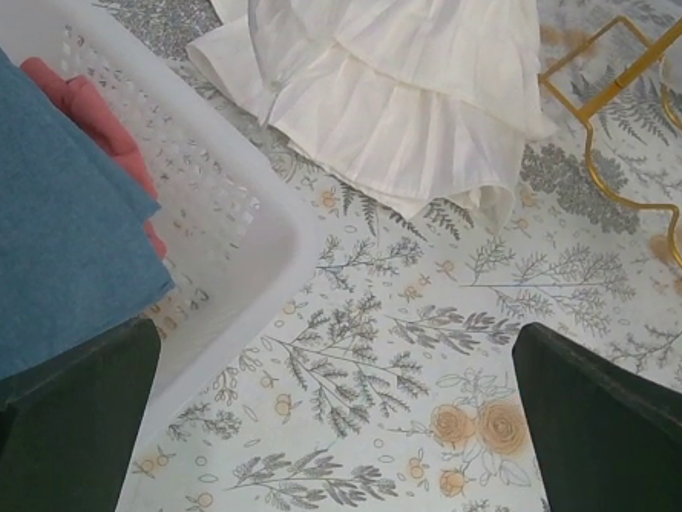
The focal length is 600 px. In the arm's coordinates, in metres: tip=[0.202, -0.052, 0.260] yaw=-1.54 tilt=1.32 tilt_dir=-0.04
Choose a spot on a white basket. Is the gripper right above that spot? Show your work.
White basket: at (242, 241)
Spot straight below the gripper: (220, 455)
Gap right in the image: about -0.004 m
Gap up in the image: about 0.117 m
Image right, in the arm's axes = (cos(yaw), sin(yaw)) = (cos(-1.54), sin(-1.54)) = (0.031, -1.000)
Image up, in the arm's axes = (-sin(yaw), cos(yaw)) = (1.000, 0.031)
Move = gap right * image right + gap up * image up = -0.004 * (0.031, -1.000) + 0.117 * (1.000, 0.031) = (0.117, 0.008) m
New position = tip + move = (0.202, -0.052) + (0.117, 0.008) = (0.319, -0.044) m
Length of the move = sqrt(0.117^2 + 0.008^2) = 0.117 m
Lined up (within 0.02 m)? 0.117 >= 0.02, so no
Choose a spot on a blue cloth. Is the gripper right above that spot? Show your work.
Blue cloth: at (0, 249)
Spot straight below the gripper: (220, 455)
Gap right in the image: about -0.126 m
Gap up in the image: about 0.084 m
Image right, in the arm's axes = (cos(yaw), sin(yaw)) = (cos(-1.54), sin(-1.54)) = (0.031, -1.000)
Image up, in the arm's axes = (-sin(yaw), cos(yaw)) = (1.000, 0.031)
Move = gap right * image right + gap up * image up = -0.126 * (0.031, -1.000) + 0.084 * (1.000, 0.031) = (0.080, 0.129) m
New position = tip + move = (0.202, -0.052) + (0.080, 0.129) = (0.282, 0.077) m
Length of the move = sqrt(0.080^2 + 0.129^2) = 0.152 m
Lined up (within 0.02 m)? 0.152 >= 0.02, so no
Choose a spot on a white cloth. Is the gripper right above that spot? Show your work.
White cloth: at (420, 108)
Spot straight below the gripper: (220, 455)
Gap right in the image: about 0.130 m
Gap up in the image: about 0.268 m
Image right, in the arm's axes = (cos(yaw), sin(yaw)) = (cos(-1.54), sin(-1.54)) = (0.031, -1.000)
Image up, in the arm's axes = (-sin(yaw), cos(yaw)) = (1.000, 0.031)
Move = gap right * image right + gap up * image up = 0.130 * (0.031, -1.000) + 0.268 * (1.000, 0.031) = (0.272, -0.122) m
New position = tip + move = (0.202, -0.052) + (0.272, -0.122) = (0.474, -0.174) m
Length of the move = sqrt(0.272^2 + (-0.122)^2) = 0.298 m
Lined up (within 0.02 m)? 0.298 >= 0.02, so no
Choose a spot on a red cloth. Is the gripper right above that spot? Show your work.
Red cloth: at (75, 95)
Spot straight below the gripper: (220, 455)
Gap right in the image: about -0.111 m
Gap up in the image: about 0.191 m
Image right, in the arm's axes = (cos(yaw), sin(yaw)) = (cos(-1.54), sin(-1.54)) = (0.031, -1.000)
Image up, in the arm's axes = (-sin(yaw), cos(yaw)) = (1.000, 0.031)
Move = gap right * image right + gap up * image up = -0.111 * (0.031, -1.000) + 0.191 * (1.000, 0.031) = (0.188, 0.117) m
New position = tip + move = (0.202, -0.052) + (0.188, 0.117) = (0.390, 0.065) m
Length of the move = sqrt(0.188^2 + 0.117^2) = 0.221 m
Lined up (within 0.02 m)? 0.221 >= 0.02, so no
